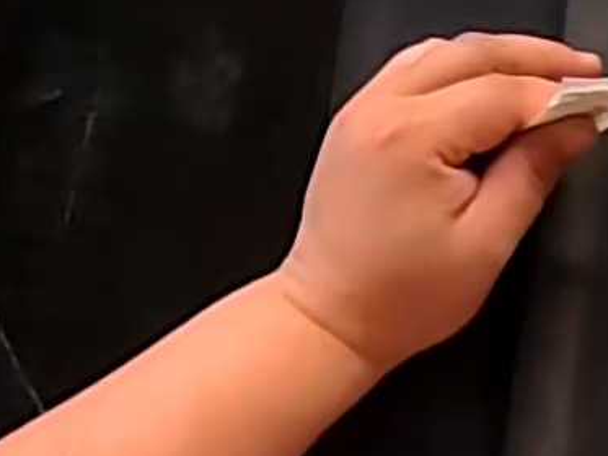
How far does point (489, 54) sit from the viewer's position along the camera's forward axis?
1.296ft

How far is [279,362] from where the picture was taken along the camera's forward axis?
382mm

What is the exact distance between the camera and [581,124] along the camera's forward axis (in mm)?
393

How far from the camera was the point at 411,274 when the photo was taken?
0.381 m

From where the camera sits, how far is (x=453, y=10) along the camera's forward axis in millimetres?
444

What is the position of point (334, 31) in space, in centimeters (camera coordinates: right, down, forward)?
(1.3, -8.0, 45.7)

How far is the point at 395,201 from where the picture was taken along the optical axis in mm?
375

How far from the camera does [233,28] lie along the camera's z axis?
467mm

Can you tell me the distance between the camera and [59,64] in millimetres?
484

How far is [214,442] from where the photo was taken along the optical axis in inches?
14.69
